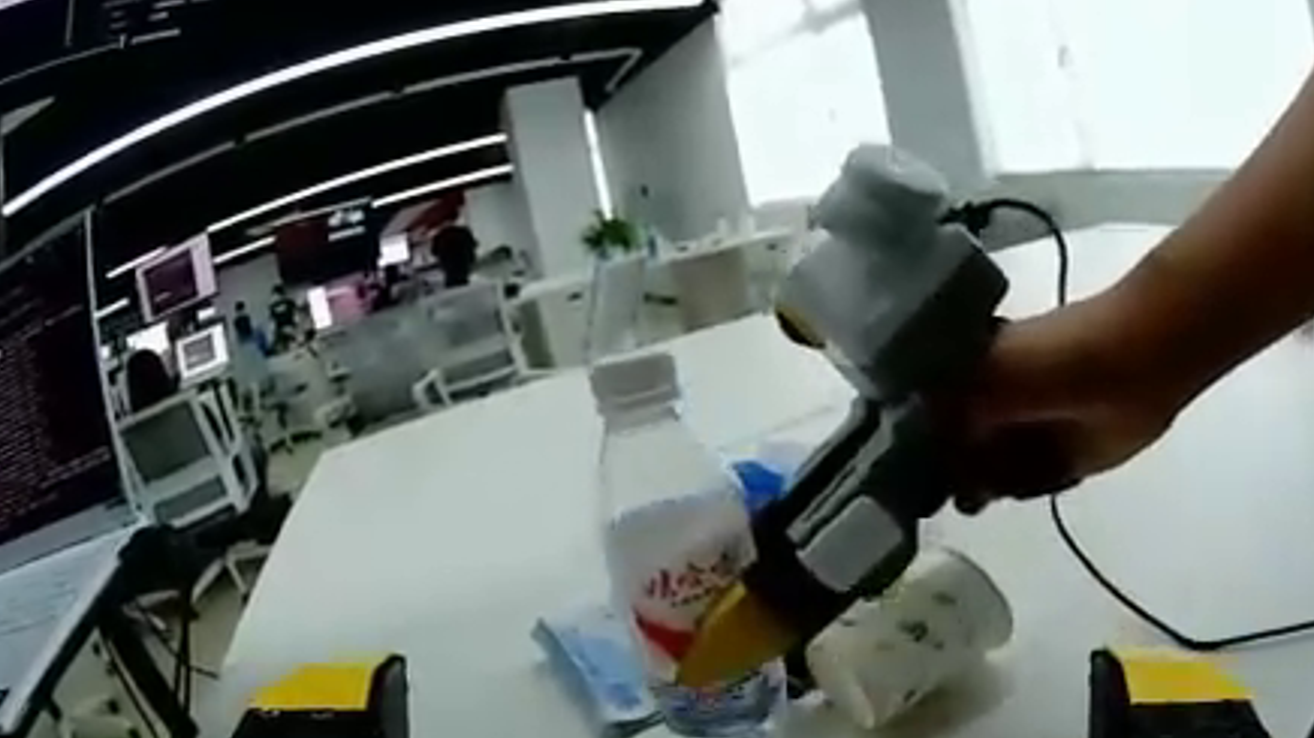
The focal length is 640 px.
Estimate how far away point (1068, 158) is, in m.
2.43
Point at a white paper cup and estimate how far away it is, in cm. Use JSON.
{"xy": [896, 646], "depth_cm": 26.0}
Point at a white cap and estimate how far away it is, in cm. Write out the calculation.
Position in the image: (628, 381)
Opposite edges: (590, 389), (676, 372)
Size in the image = sqrt((676 - 590)^2 + (389 - 372)^2) = 88 px
True size ≈ 3.0 cm
Depth = focal length * true size / size in the image = 640 * 3.0 / 88 = 21.8 cm
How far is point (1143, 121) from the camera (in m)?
2.03
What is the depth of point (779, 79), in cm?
406.7
